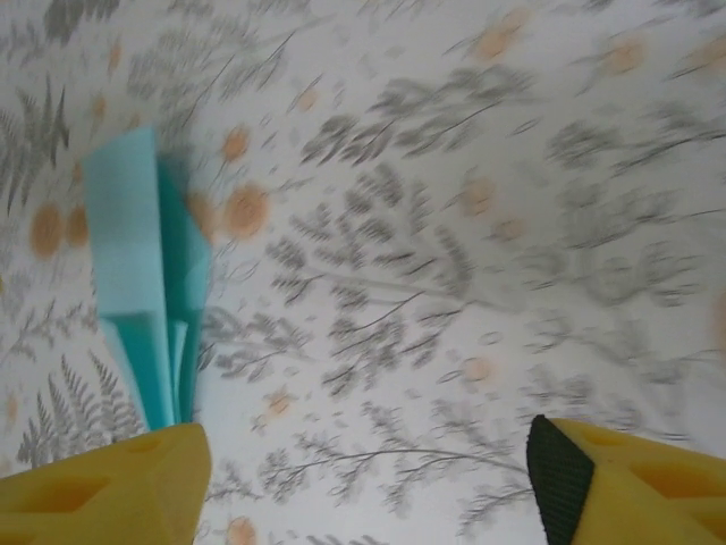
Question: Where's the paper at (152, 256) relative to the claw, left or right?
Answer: left

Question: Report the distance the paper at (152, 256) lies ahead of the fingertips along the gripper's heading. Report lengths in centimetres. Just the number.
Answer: 14.1

